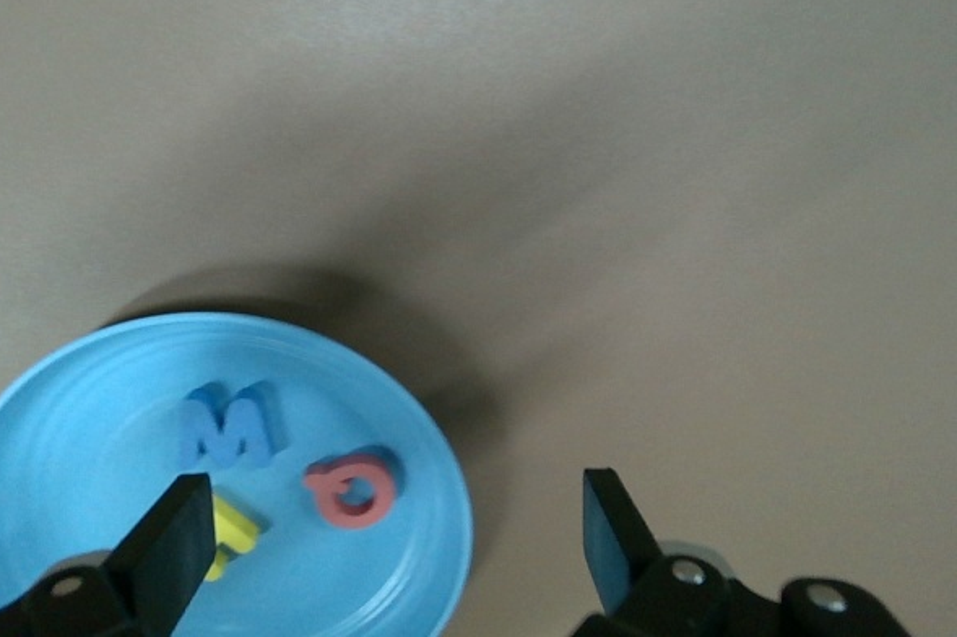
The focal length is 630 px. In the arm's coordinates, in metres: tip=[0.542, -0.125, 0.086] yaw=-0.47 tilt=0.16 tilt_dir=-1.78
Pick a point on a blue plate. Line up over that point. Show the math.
Blue plate: pixel (73, 450)
Where the gripper would land: (401, 336)
Gap right in the picture ≈ -0.134 m
Gap up in the picture ≈ -0.045 m
Picture right, in the arm's axes = (cos(yaw), sin(yaw)) = (cos(-0.47), sin(-0.47)) = (0.892, -0.453)
Picture up, in the arm's axes = (-sin(yaw), cos(yaw)) = (0.453, 0.892)
Move = gap right · picture right + gap up · picture up = -0.134 · (0.892, -0.453) + (-0.045) · (0.453, 0.892) = (-0.140, 0.021) m
New position = tip + move = (0.542, -0.125) + (-0.140, 0.021) = (0.402, -0.104) m
Length of the move = √((-0.140)² + 0.021²) = 0.142 m
Lined up before moving (within 0.02 m)? 0.142 ≥ 0.02, so no
